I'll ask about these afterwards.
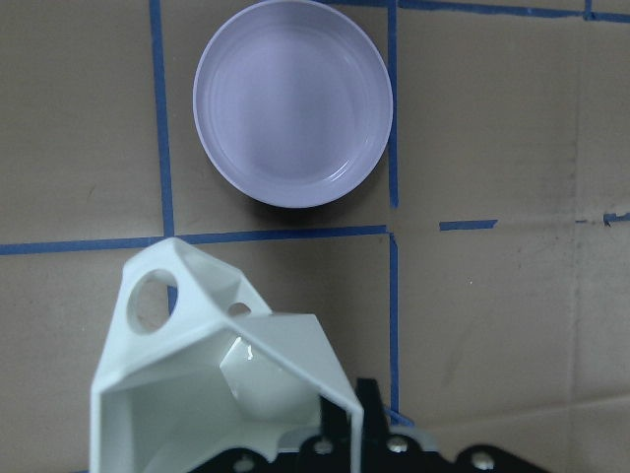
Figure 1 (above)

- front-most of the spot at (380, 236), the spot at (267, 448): The spot at (267, 448).
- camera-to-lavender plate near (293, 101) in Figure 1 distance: 46.8cm.
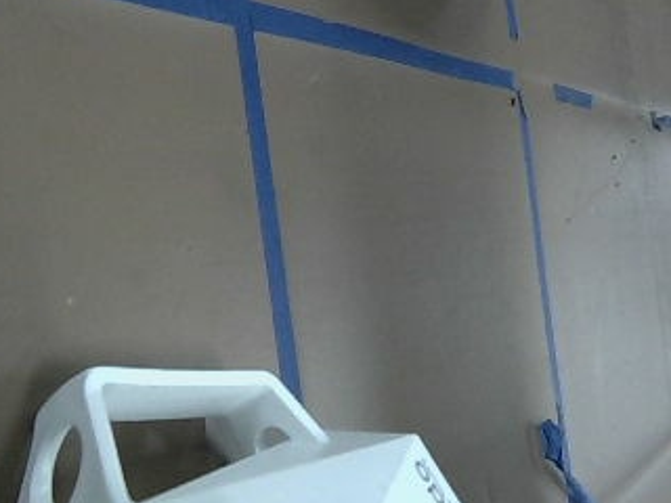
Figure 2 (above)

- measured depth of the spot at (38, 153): 23.3cm.
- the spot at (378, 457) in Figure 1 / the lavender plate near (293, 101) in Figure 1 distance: 40.8cm.
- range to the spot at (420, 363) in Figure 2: 38.6cm.
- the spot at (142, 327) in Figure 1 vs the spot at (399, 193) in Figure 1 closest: The spot at (142, 327) in Figure 1.
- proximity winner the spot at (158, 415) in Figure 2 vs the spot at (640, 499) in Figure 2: The spot at (158, 415) in Figure 2.
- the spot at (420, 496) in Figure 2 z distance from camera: 24.7cm.
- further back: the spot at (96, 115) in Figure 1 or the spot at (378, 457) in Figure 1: The spot at (96, 115) in Figure 1.
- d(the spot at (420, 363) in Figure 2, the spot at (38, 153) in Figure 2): 19.8cm.
